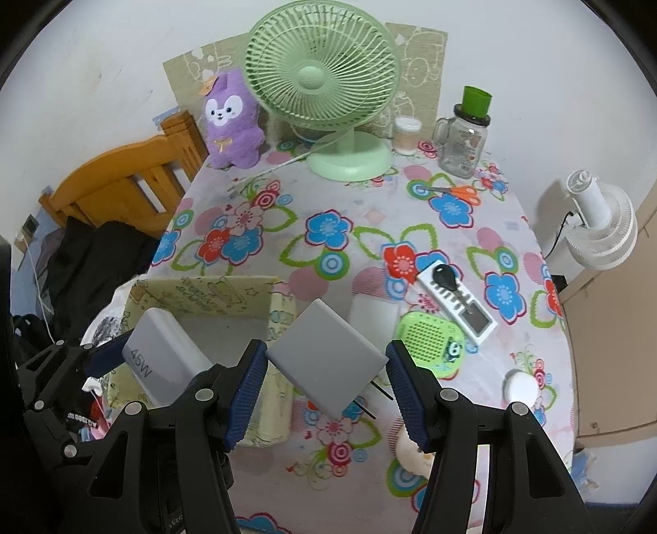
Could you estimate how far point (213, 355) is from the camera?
29.0 centimeters
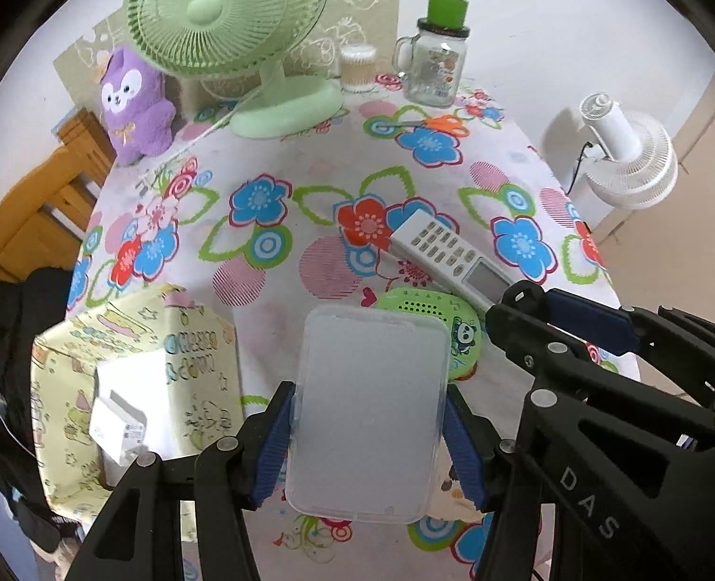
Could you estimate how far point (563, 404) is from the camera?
5.1 centimeters
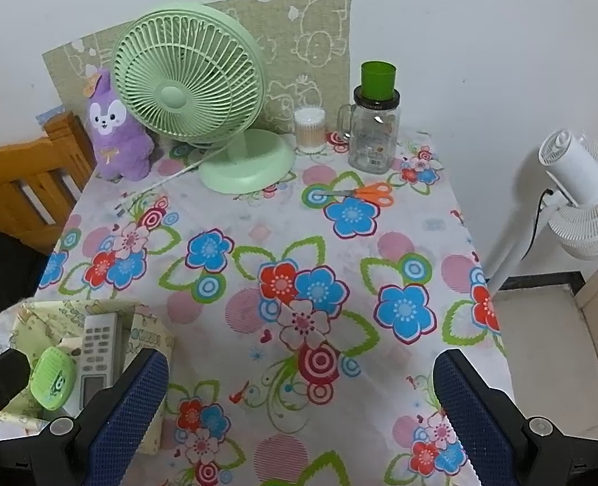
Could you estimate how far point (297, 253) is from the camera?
48.8 centimeters
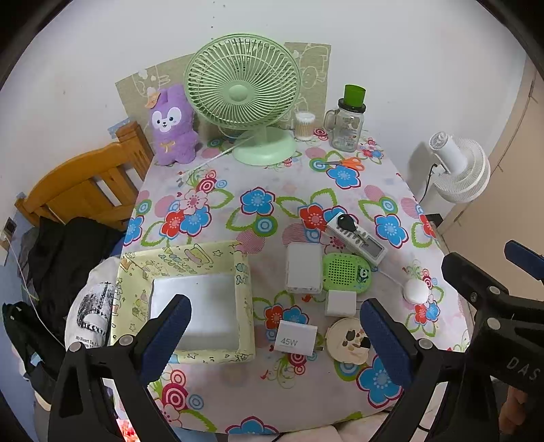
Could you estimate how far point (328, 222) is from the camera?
37.9 centimeters
